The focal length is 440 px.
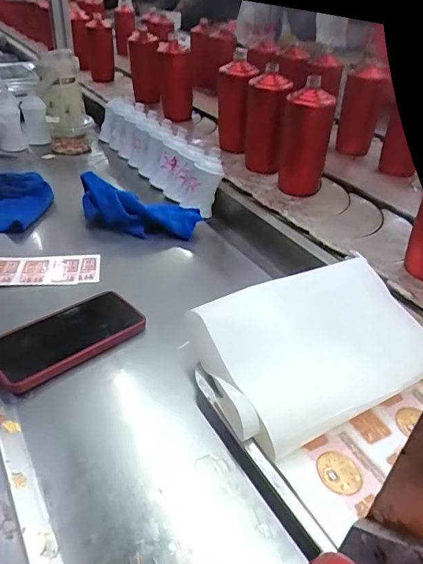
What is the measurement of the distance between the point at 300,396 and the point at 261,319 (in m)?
0.122

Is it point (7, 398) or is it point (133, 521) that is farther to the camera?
point (7, 398)

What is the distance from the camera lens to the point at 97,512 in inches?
13.90

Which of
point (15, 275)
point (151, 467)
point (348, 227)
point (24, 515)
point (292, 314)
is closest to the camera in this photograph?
point (24, 515)

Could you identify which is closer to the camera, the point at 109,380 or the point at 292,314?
the point at 109,380

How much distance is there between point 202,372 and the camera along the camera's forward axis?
0.461 meters

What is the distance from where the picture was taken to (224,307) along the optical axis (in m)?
0.501

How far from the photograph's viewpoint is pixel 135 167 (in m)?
1.010

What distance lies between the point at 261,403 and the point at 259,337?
9.3cm

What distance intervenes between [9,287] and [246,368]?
1.085 ft

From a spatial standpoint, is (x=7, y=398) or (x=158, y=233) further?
(x=158, y=233)

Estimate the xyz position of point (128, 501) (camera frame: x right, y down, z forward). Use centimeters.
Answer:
(-6.8, 17.9, 36.3)

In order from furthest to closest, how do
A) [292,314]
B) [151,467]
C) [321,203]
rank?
[321,203], [292,314], [151,467]

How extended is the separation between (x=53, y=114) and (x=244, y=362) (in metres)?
0.867

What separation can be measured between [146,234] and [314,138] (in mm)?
356

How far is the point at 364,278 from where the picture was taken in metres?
0.550

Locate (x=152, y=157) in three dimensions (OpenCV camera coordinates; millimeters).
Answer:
(-131, -275, 979)

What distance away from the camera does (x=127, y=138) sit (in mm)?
1063

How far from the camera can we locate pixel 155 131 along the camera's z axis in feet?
3.192

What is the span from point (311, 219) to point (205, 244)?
0.623 feet

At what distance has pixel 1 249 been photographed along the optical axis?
2.368 ft

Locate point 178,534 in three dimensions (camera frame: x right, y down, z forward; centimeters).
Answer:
(-2.5, 19.4, 34.4)

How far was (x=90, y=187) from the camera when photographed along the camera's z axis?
0.740 m
